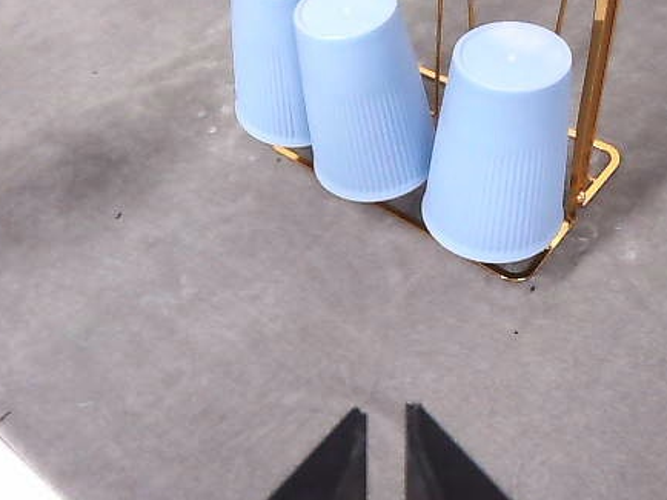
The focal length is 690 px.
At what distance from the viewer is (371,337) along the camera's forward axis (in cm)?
41.6

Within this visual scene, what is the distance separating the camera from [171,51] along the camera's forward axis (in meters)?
0.630

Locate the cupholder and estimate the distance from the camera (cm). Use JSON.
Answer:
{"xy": [601, 51], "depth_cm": 34.0}

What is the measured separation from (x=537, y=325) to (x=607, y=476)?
3.66 inches

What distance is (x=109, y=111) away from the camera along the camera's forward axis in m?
0.594

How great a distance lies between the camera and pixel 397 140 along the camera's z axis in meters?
0.383

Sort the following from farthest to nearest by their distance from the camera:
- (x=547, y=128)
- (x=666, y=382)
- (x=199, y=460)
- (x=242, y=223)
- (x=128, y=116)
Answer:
(x=128, y=116), (x=242, y=223), (x=199, y=460), (x=666, y=382), (x=547, y=128)

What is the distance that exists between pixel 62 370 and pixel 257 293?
129mm

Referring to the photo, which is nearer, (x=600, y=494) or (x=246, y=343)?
(x=600, y=494)

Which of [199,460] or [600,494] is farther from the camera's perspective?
[199,460]

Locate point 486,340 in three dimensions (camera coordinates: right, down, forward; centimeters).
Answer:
(9.0, 5.3, 40.0)

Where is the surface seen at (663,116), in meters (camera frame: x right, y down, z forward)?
(0.231, -0.094, 0.475)

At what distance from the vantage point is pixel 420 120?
0.388 metres

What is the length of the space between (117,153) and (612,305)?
387 millimetres

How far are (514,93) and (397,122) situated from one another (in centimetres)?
7.9

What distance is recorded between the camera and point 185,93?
1.941 ft

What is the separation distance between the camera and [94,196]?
537 millimetres

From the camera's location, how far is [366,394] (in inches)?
15.56
